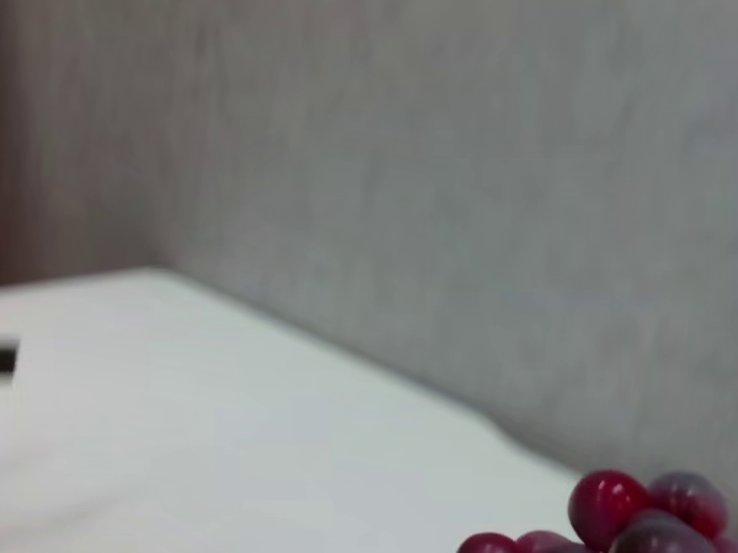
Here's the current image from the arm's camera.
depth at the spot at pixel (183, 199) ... 91 cm
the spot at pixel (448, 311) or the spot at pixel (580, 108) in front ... the spot at pixel (580, 108)
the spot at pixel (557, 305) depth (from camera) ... 67 cm
